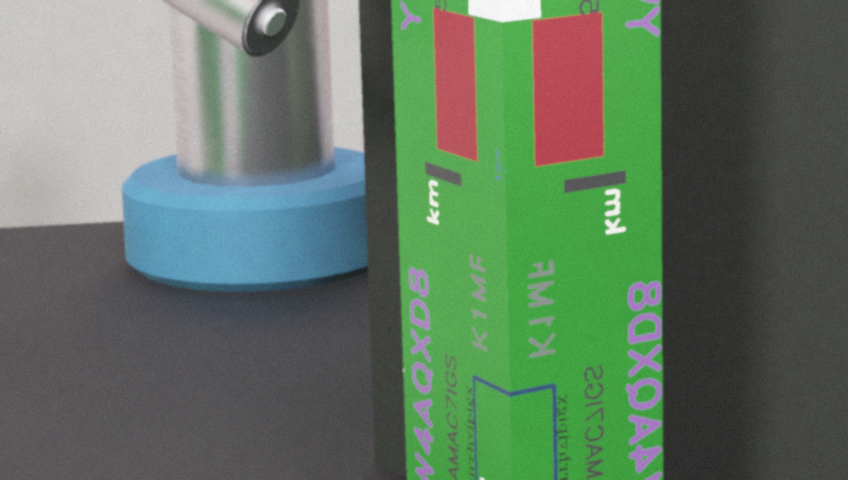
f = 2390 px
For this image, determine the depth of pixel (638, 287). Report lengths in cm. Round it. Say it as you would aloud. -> fifty-one centimetres
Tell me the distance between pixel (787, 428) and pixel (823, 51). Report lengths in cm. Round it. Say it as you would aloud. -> nine centimetres
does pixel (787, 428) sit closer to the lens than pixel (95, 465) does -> yes
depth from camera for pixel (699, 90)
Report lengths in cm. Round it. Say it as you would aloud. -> fifty-seven centimetres
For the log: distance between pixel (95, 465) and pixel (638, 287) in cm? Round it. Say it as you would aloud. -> twenty-three centimetres
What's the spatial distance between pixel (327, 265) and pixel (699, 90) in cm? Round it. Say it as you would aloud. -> thirty-two centimetres
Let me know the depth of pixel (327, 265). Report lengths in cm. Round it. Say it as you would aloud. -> eighty-seven centimetres
